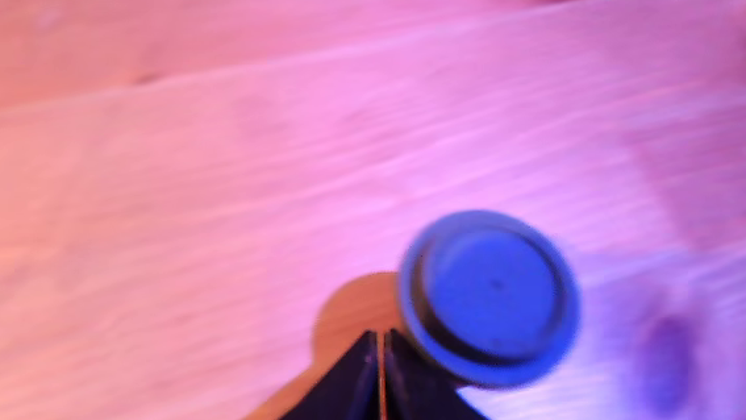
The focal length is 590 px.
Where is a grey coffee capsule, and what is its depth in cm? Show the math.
Pixel: (492, 295)
Edge pixels: (410, 247), (566, 351)
Apparent size = √((566 − 410)² + (351 − 247)²) = 187 px
Actual size ≈ 3.7 cm
Distance = focal length × actual size / apparent size = 590 × 3.7 / 187 = 11.7 cm
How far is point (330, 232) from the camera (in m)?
0.168
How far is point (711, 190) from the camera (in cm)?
18.5
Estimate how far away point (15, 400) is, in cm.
14.3
